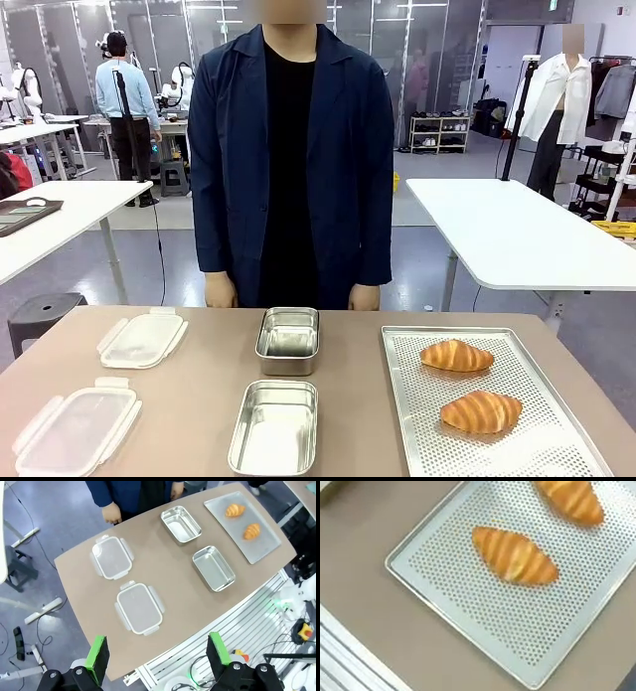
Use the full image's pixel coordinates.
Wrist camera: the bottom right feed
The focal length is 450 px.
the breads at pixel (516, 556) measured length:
13 cm.
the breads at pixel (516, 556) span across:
8 cm.
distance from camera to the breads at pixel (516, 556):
66 cm.
